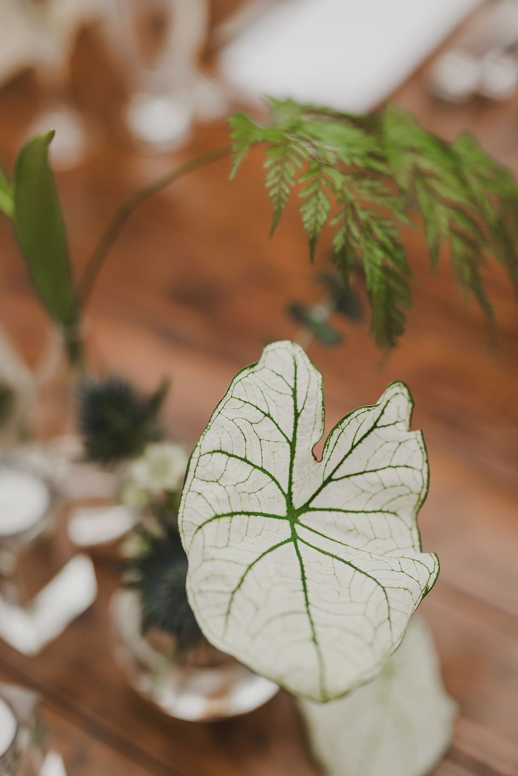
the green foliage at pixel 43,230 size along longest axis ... 8.8 cm.
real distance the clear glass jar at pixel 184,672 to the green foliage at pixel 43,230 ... 23.0 cm.
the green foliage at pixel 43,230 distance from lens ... 54.4 cm.
